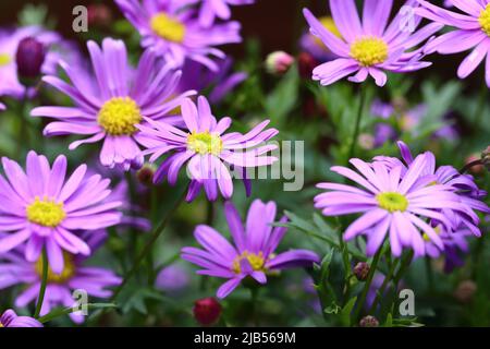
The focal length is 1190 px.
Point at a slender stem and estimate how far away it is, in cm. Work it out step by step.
Position in the image: (147, 248)
Opposite edges: (112, 300), (185, 191)
Size in pixels = sqrt((185 - 112)**2 + (300 - 191)**2) = 131 px
True size ~ 2.5 cm
Distance from the camera = focal length * true size / size in pixels = 1190 * 2.5 / 131 = 22.7 cm
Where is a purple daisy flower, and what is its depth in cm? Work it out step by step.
Position in the image: (113, 101)
Opposite edges: (44, 132), (179, 75)
Size in pixels = sqrt((179 - 44)**2 + (132 - 75)**2) = 147 px
True size ~ 3.1 cm
Distance from the camera = focal length * true size / size in pixels = 1190 * 3.1 / 147 = 25.1 cm
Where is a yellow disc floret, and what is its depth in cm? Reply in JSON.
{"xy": [120, 116], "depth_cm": 24.6}
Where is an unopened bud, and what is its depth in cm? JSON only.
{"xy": [29, 58], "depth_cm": 25.7}
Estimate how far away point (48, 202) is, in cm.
22.3
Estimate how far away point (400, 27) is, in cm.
24.5
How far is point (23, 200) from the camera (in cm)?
22.4
